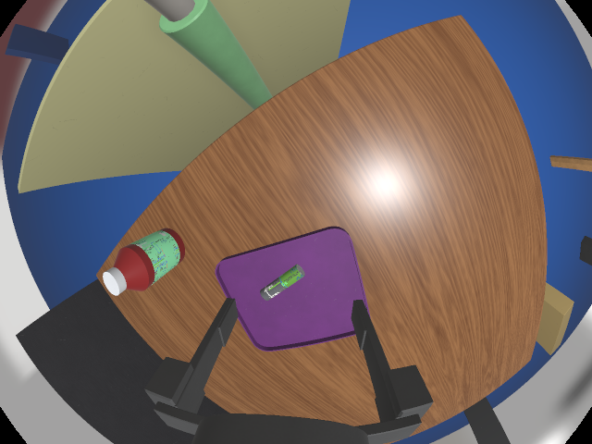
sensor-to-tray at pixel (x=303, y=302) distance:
0.295 m
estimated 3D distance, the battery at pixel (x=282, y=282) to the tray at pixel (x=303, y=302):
0.053 m
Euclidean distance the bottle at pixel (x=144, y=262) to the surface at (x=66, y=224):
2.157 m
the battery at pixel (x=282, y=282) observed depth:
0.270 m
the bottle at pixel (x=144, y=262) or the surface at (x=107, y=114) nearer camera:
The bottle at pixel (x=144, y=262)
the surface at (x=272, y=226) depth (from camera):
0.274 m
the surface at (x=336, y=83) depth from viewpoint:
0.225 m
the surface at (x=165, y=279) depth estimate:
0.313 m
